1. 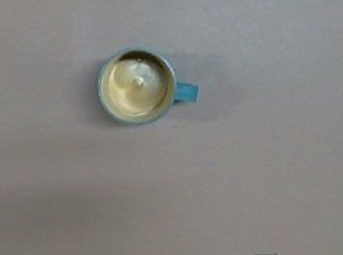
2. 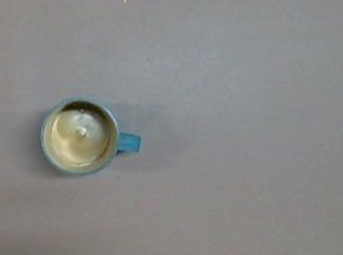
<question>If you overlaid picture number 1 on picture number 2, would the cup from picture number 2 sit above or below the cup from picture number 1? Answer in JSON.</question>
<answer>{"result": "below"}</answer>
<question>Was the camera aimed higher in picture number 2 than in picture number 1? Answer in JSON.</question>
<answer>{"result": "yes"}</answer>
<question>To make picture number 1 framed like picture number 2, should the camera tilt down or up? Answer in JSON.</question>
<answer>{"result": "up"}</answer>
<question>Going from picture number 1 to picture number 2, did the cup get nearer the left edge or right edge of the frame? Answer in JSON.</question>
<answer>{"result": "left edge"}</answer>
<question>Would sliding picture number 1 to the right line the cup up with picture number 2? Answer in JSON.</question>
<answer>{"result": "no"}</answer>
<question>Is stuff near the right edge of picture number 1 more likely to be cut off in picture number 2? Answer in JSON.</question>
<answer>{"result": "no"}</answer>
